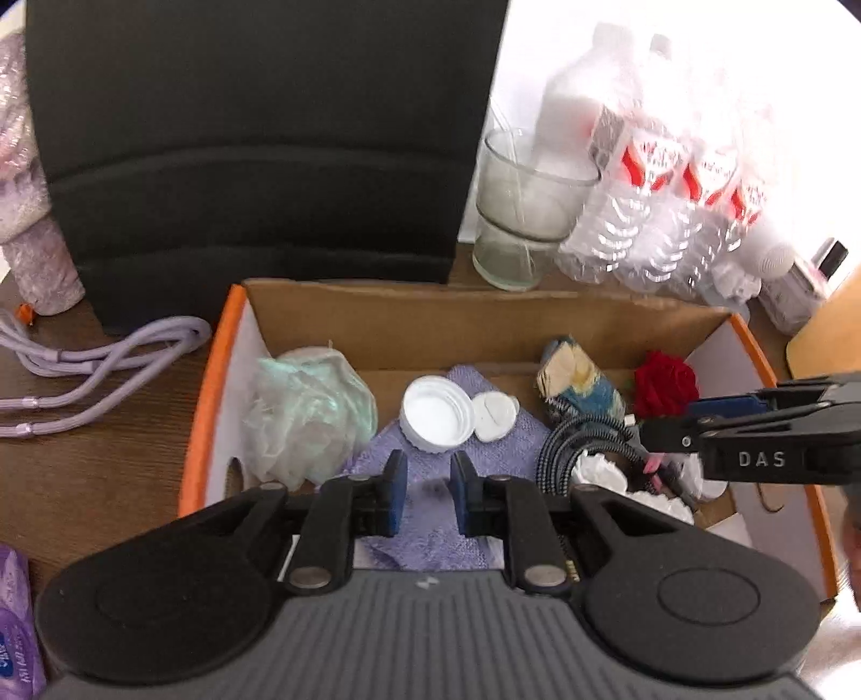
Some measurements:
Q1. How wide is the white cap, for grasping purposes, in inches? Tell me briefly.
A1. The width across the white cap works out to 1.6 in.

